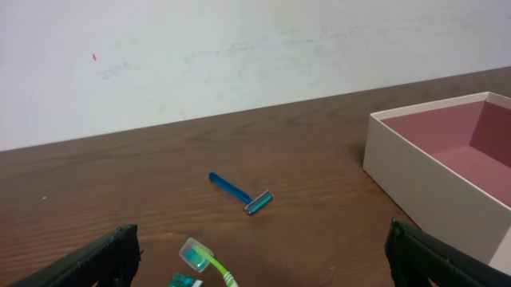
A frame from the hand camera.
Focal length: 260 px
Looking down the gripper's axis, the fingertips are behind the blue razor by 0.196 m.
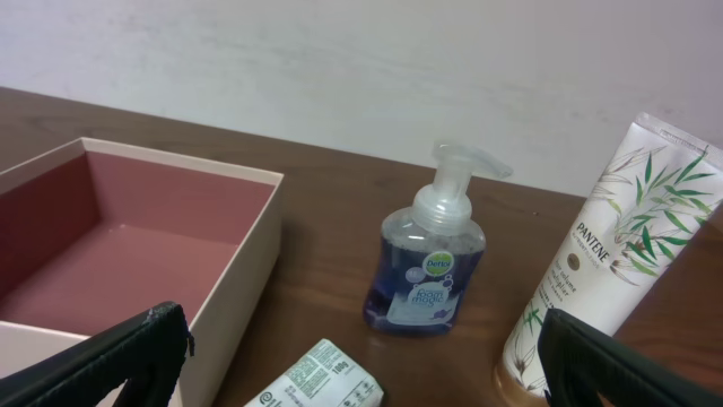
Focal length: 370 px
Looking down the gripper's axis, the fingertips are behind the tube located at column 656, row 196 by 0.094 m.
